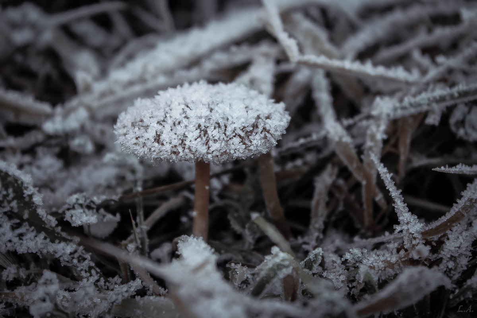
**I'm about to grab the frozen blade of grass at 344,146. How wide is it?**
It measures about 0.3 cm.

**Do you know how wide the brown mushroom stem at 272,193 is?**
About 0.2 cm.

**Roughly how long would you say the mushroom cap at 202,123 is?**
Probably 2.1 cm.

